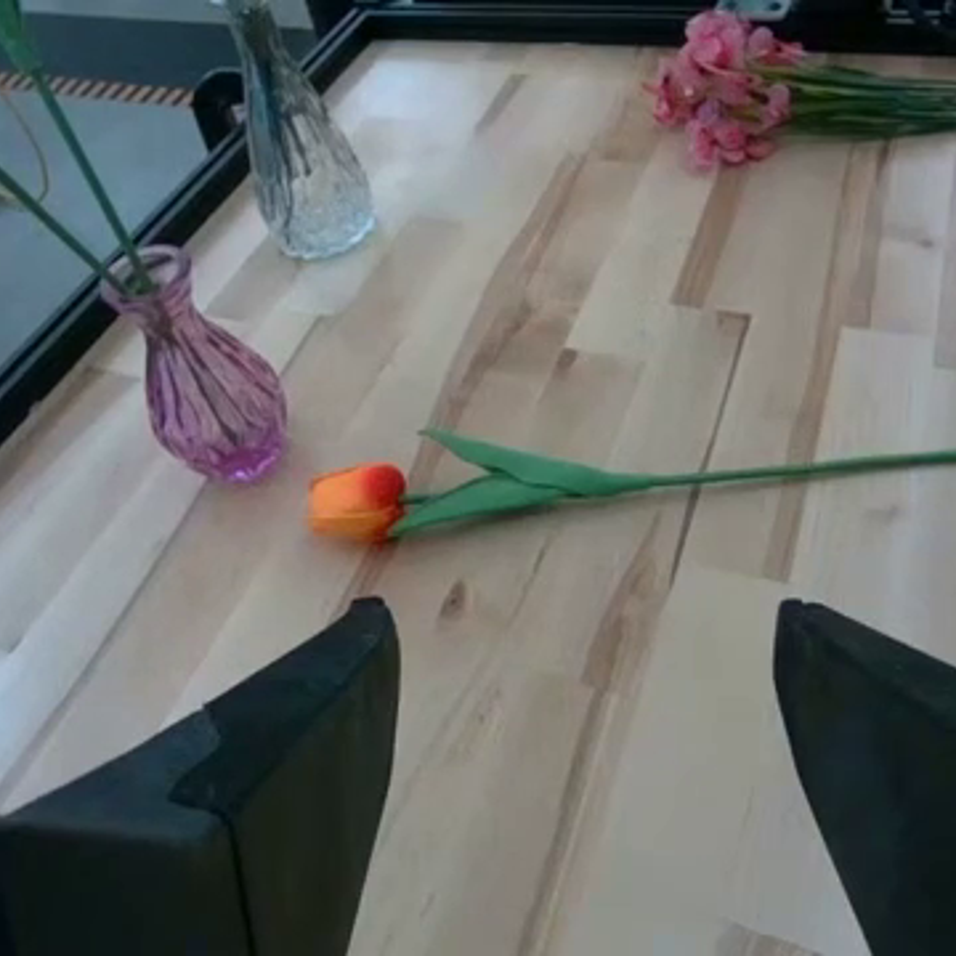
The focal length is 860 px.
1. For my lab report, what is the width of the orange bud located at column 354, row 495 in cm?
Edge to edge, the orange bud located at column 354, row 495 spans 4.0 centimeters.
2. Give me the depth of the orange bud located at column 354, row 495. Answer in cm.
The depth of the orange bud located at column 354, row 495 is 36.7 centimeters.
